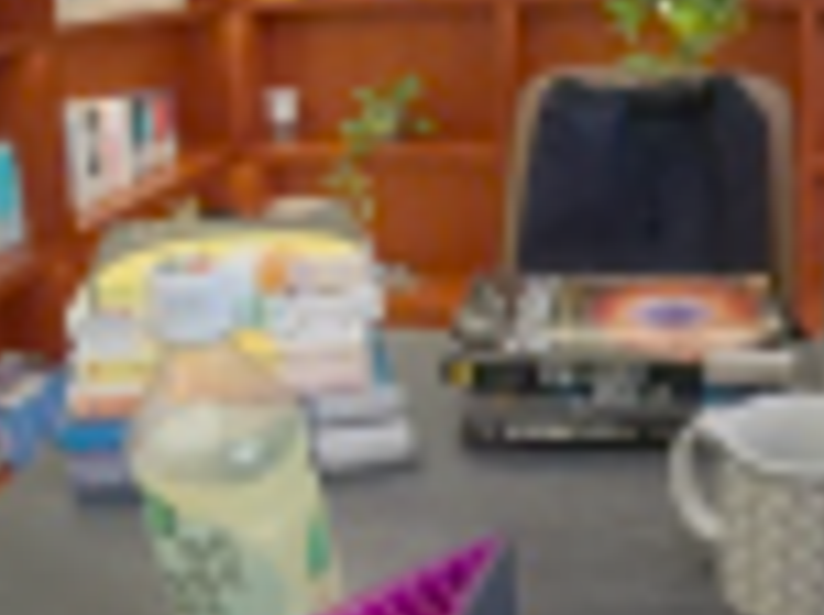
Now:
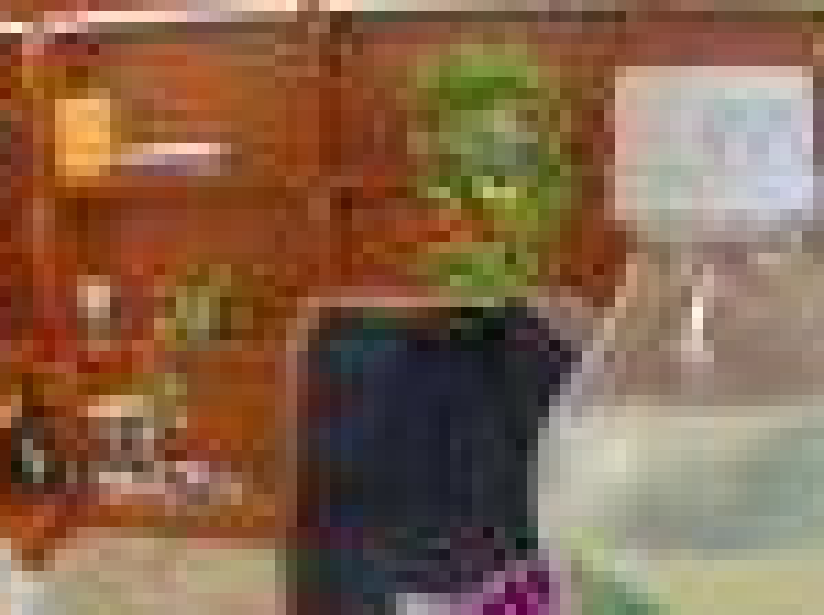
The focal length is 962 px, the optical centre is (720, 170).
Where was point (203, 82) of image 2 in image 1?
out of view
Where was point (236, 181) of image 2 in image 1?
out of view
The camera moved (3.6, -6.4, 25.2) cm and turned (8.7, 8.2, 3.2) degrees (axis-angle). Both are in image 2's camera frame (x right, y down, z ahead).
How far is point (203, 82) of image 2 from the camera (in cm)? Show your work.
Same point in image 1: out of view, so can't triangulate
Estimated depth: about 226.6 cm
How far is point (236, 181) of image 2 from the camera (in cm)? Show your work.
Same point in image 1: out of view, so can't triangulate
Estimated depth: about 220.6 cm
